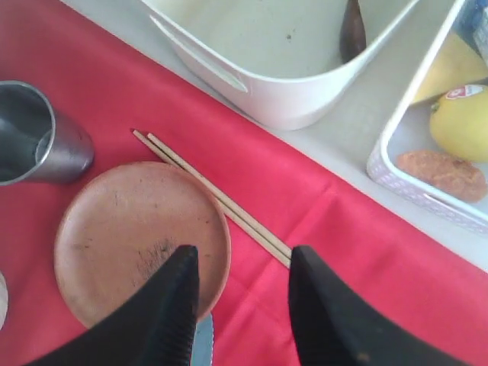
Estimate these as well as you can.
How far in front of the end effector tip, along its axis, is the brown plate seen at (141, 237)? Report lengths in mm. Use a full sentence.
The forward distance from the fingertips along the gripper's pointing direction to the brown plate seen at (141, 237) is 181 millimetres.
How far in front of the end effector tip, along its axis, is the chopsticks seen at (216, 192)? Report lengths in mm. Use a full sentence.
The forward distance from the fingertips along the gripper's pointing direction to the chopsticks seen at (216, 192) is 193 millimetres.
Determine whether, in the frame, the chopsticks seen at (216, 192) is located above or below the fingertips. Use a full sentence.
In the frame, the chopsticks seen at (216, 192) is above the fingertips.
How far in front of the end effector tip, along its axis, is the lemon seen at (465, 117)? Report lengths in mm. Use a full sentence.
The forward distance from the fingertips along the gripper's pointing direction to the lemon seen at (465, 117) is 163 millimetres.
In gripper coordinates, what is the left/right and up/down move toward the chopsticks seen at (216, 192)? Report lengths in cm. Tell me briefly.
Move the gripper 2.2 centimetres left and 5.8 centimetres down.
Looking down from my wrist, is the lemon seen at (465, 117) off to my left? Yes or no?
no
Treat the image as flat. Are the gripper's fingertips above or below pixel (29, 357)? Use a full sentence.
The gripper's fingertips appear above pixel (29, 357) in the image.
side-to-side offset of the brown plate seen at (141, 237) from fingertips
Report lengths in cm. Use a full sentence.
The lateral move that lines the hand up with the brown plate seen at (141, 237) is 8.6 centimetres left.
